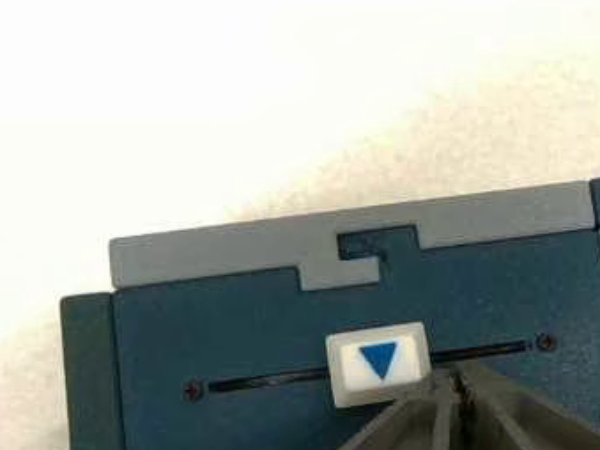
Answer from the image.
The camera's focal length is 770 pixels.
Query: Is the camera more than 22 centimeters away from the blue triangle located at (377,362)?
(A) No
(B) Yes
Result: A
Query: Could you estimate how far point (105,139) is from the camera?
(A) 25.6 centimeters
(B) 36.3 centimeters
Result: A
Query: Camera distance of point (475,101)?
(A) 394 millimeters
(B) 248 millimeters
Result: B
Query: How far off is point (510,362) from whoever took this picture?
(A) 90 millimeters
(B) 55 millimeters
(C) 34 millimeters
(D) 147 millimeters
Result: D
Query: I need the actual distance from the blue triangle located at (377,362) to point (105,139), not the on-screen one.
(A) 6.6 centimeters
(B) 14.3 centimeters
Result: B
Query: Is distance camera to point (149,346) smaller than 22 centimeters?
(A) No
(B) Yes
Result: B
